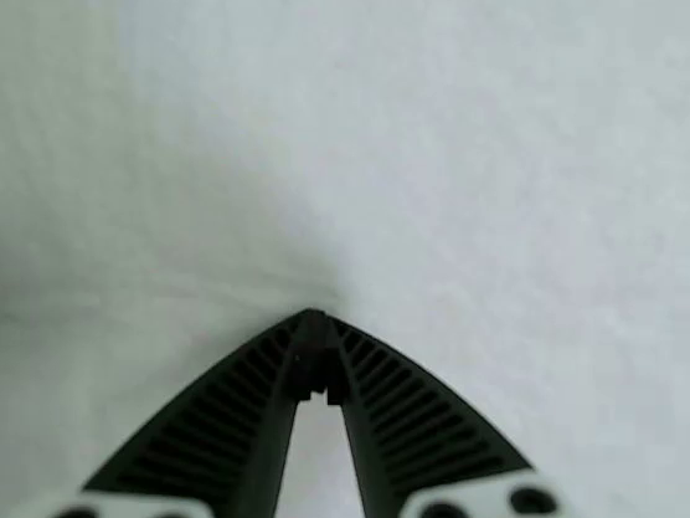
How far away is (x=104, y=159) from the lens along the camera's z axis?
4.66 inches

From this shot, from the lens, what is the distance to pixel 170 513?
7.5cm

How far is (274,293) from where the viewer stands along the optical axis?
12.7cm

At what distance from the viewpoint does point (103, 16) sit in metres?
0.110

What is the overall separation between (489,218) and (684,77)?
4.7cm

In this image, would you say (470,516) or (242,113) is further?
(242,113)

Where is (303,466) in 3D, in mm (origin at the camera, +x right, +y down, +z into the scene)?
(-10, 51, 140)

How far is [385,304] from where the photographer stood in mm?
128

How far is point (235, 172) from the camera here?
11.9 centimetres

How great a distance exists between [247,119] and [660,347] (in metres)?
0.106

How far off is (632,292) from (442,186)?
50 millimetres

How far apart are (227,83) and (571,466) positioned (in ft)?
0.387

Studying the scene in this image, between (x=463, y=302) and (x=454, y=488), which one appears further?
(x=463, y=302)

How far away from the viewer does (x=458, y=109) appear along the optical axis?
0.363 ft

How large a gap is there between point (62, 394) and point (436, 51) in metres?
0.115

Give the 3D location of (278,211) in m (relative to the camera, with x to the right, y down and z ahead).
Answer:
(-0.014, -0.010, 0.121)

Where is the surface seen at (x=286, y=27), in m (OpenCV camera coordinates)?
(-0.012, -0.045, 0.110)

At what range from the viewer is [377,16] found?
0.356 ft

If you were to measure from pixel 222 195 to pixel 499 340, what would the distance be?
0.071 metres

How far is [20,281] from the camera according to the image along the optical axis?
0.127m
